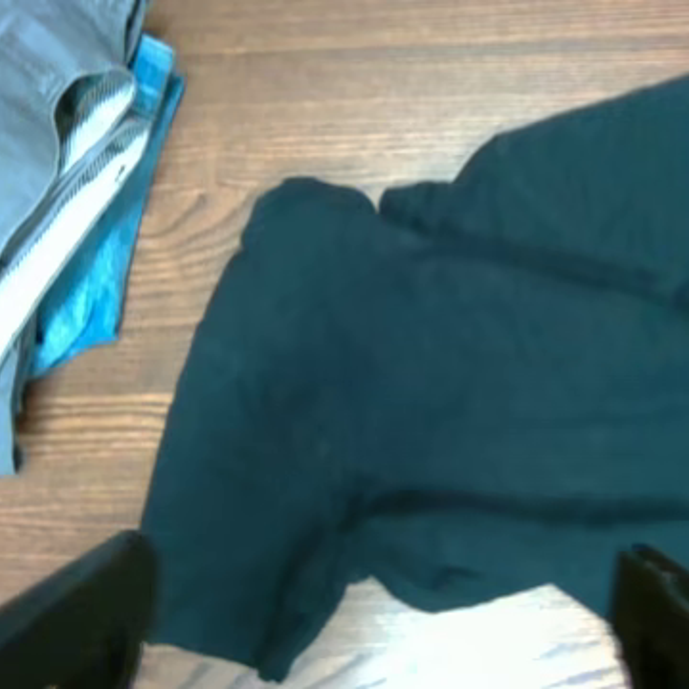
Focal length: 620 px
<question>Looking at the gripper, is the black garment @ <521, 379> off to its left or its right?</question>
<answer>right</answer>
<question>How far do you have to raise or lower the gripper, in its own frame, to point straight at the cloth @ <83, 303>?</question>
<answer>down 6.1 cm</answer>
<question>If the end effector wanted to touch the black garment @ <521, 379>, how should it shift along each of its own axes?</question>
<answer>right 8.1 cm; down 11.3 cm; forward 26.1 cm</answer>
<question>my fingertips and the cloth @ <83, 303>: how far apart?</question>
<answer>roughly 31.5 cm</answer>
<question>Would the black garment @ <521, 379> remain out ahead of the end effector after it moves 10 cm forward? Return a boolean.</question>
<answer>true</answer>
